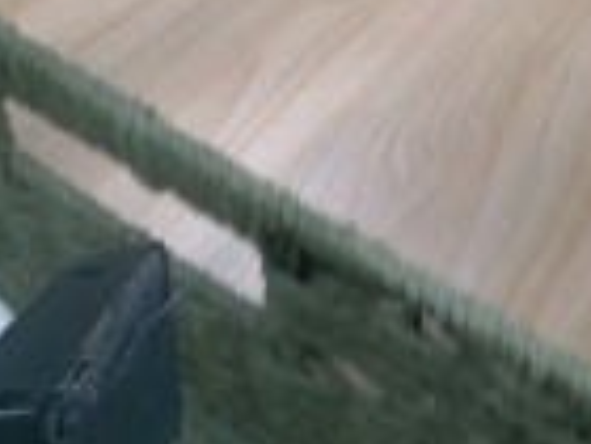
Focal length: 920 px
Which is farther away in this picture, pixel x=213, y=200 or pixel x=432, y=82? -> pixel x=432, y=82
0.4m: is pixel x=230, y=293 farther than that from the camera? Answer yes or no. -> no
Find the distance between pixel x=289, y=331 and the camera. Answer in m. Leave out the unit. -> 0.198
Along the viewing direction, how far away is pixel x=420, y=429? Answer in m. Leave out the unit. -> 0.189
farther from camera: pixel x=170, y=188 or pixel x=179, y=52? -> pixel x=179, y=52
